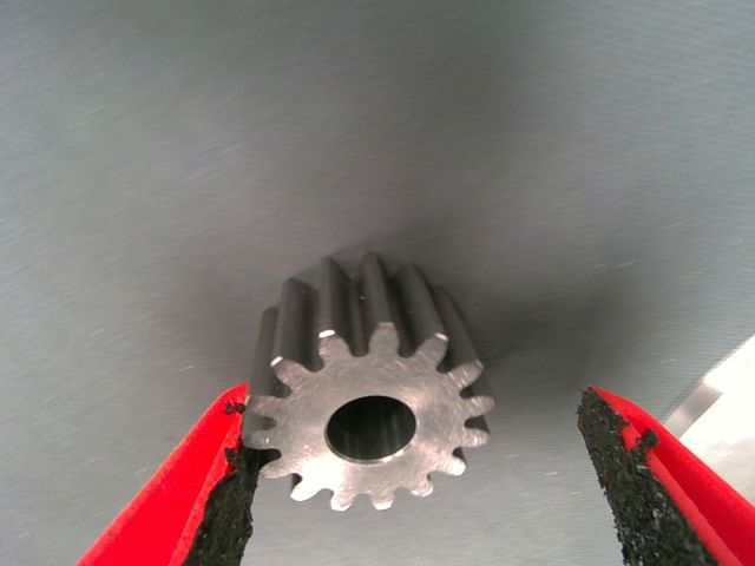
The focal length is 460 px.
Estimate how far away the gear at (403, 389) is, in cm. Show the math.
Physical size ≈ 3.9 cm
Endpoints: (255, 366), (492, 404)
Apparent size = √((492 − 255)² + (404 − 366)²) = 240 px
Depth = focal length × physical size / apparent size = 460 × 3.9 / 240 = 7.5 cm
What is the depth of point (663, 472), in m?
0.07
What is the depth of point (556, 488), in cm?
12.5
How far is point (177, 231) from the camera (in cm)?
7.8
